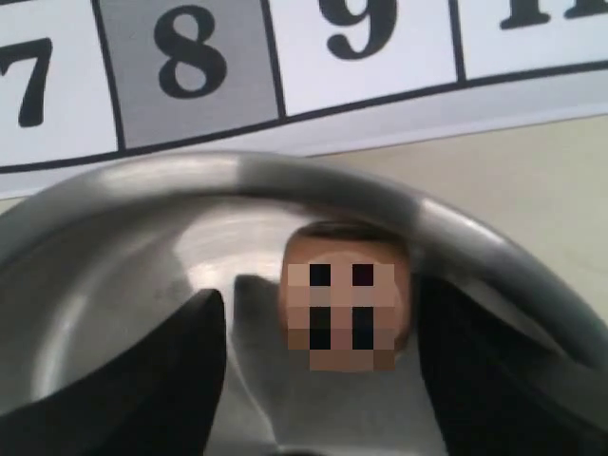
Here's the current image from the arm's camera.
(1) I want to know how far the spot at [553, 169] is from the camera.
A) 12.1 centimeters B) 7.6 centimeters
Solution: A)
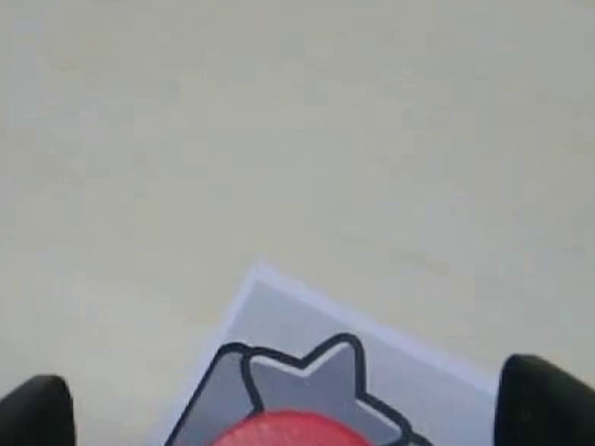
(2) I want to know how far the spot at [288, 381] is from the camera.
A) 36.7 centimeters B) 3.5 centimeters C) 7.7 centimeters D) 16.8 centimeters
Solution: D)
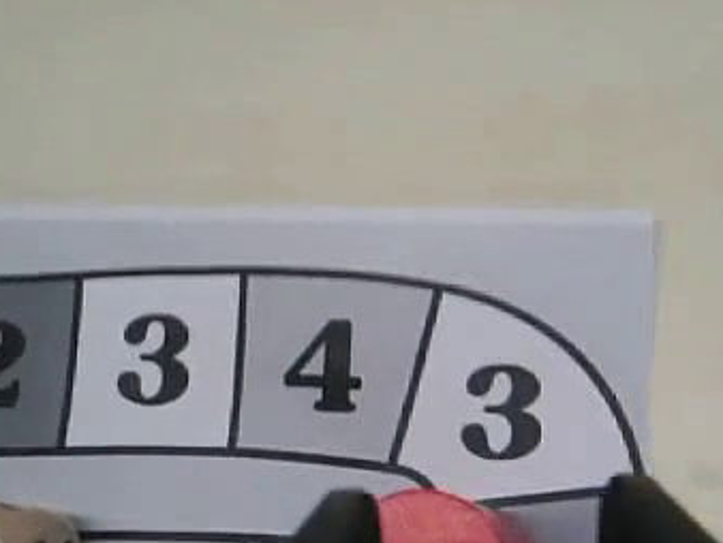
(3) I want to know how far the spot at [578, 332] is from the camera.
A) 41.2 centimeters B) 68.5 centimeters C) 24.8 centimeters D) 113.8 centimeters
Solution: C)
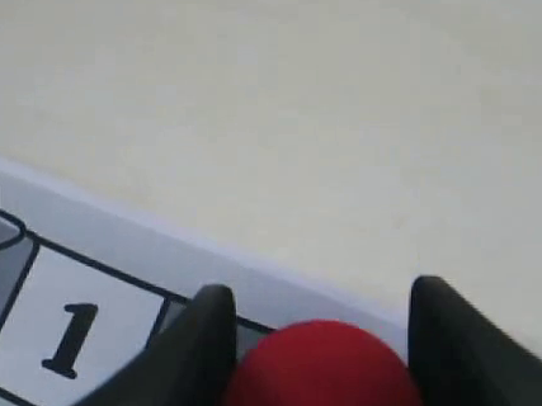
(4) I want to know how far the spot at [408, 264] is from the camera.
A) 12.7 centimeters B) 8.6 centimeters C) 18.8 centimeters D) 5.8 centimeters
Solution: C)
